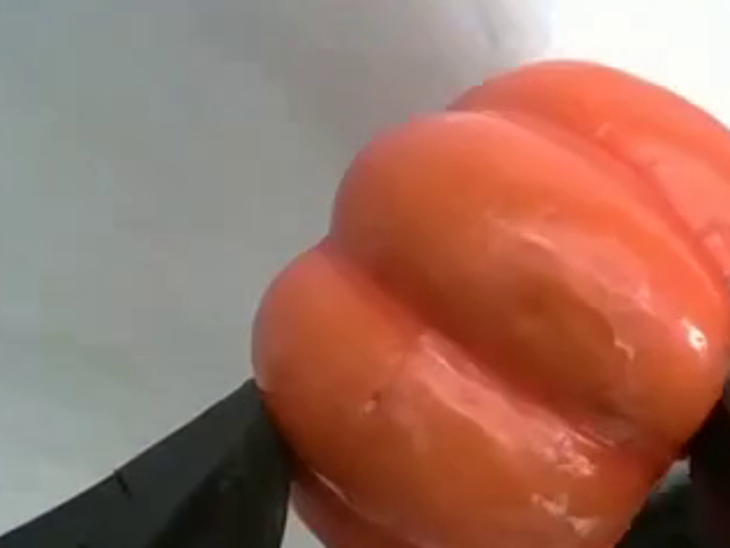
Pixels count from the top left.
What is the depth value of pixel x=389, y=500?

About 3.4in

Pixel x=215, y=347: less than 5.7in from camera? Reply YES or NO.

NO

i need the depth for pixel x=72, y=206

About 7.2in

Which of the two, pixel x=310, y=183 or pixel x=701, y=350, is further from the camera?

Pixel x=310, y=183

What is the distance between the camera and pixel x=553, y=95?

About 3.9in

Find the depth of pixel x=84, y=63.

About 6.5in

